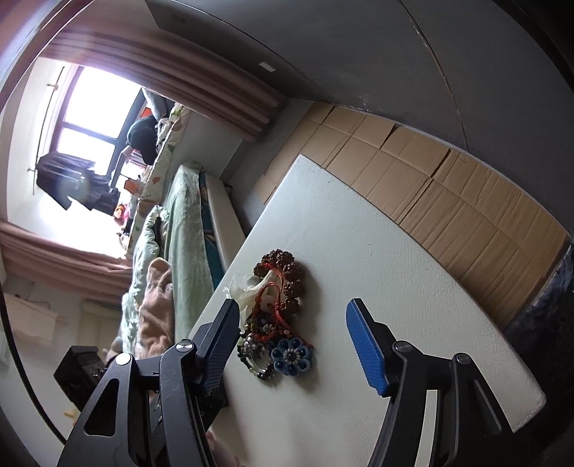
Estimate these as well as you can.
[request] Tell me the distance from the viewpoint to point (116, 263).
A: 168 centimeters
B: 36 centimeters
C: 78 centimeters
[reply] A
[request] Say which is nearer to the lens: point (281, 98) or point (461, 273).
A: point (461, 273)
B: point (281, 98)
[reply] A
[request] At what distance from the camera does point (440, 98) appear?
A: 4 centimeters
B: 8 centimeters
C: 35 centimeters
D: 16 centimeters
[reply] C
[request] Please estimate how far point (440, 98) lies from point (281, 98).
A: 252 centimeters
B: 40 centimeters
C: 74 centimeters
D: 136 centimeters
[reply] D
[request] So how much further back is point (210, 201) than point (385, 232), then?
A: 214 centimeters
B: 982 centimeters
C: 100 centimeters
D: 458 centimeters
[reply] C
[request] Does point (234, 235) lie beyond 50 centimeters of the camera?
A: No
B: Yes
[reply] B
[request] Can you measure point (210, 201) to point (385, 232)?
A: 42 centimeters
B: 82 centimeters
C: 59 centimeters
D: 115 centimeters
[reply] D
